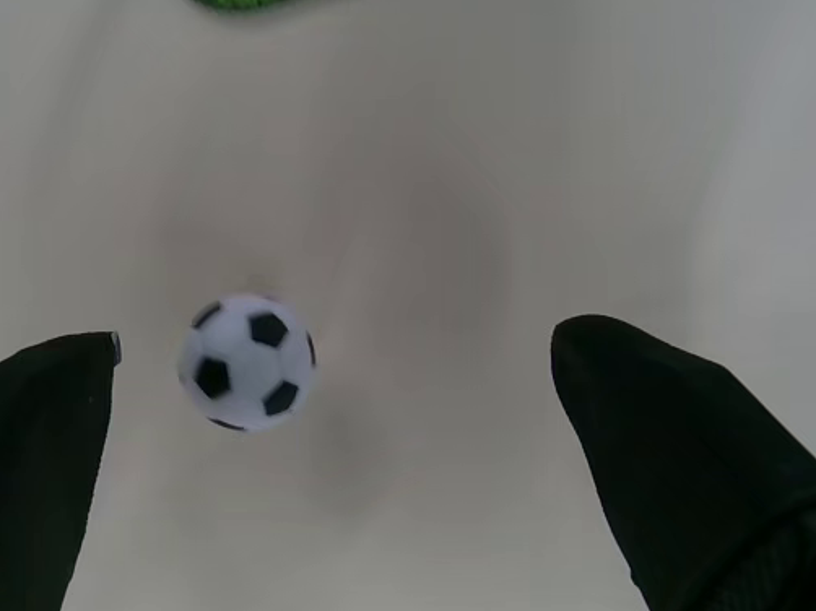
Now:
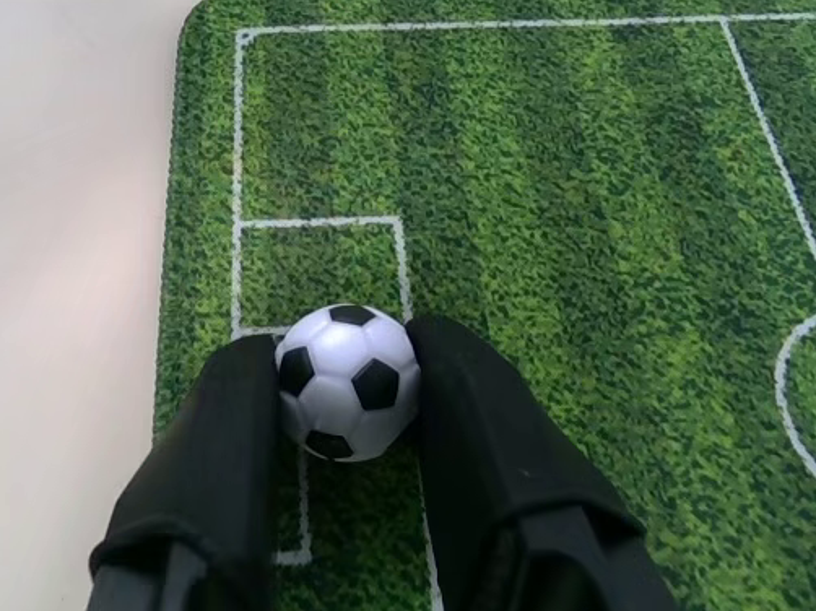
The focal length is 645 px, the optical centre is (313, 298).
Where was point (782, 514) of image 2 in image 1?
out of view
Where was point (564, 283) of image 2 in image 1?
out of view
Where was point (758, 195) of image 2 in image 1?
out of view
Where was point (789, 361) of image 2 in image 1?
out of view
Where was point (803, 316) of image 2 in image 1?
out of view
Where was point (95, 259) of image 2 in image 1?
out of view
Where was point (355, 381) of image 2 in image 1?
moved
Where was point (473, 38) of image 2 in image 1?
out of view
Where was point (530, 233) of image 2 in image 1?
out of view
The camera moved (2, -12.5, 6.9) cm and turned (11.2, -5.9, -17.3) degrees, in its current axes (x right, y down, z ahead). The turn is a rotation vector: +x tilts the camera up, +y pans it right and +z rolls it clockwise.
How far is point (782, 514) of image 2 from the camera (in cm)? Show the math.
In image 1: out of view, so can't triangulate
Depth ≈ 9.9 cm
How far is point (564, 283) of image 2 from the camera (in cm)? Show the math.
In image 1: out of view, so can't triangulate
Depth ≈ 11.6 cm
